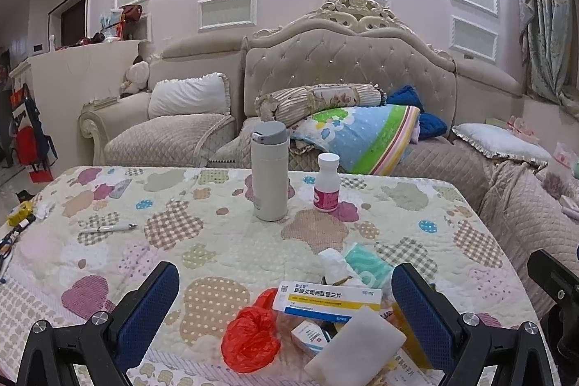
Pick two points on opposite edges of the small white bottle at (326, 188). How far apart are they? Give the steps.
Physical size: about 11.2 cm
Edges: (325, 211), (329, 153)
Size in the image = sqrt((329 - 325)^2 + (211 - 153)^2) = 58 px
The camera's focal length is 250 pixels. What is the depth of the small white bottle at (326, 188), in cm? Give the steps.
Distance from the camera = focal length * physical size / size in the image = 250 * 11.2 / 58 = 48.3 cm
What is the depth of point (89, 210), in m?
0.471
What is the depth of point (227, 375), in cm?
22.3
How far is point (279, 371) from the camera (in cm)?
23.0
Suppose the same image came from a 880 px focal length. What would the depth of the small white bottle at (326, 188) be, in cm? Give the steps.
Distance from the camera = focal length * physical size / size in the image = 880 * 11.2 / 58 = 169.9 cm
